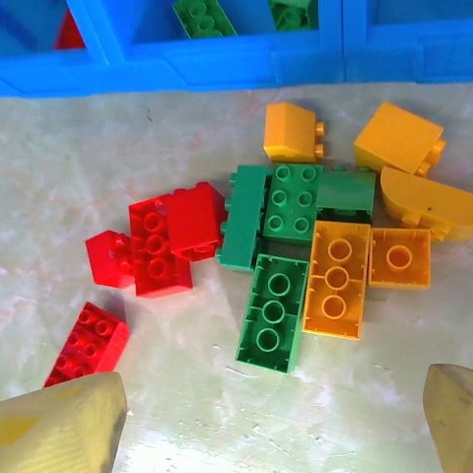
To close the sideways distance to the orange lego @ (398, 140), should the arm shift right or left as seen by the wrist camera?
right

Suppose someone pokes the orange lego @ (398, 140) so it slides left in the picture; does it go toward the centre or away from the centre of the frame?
toward the centre

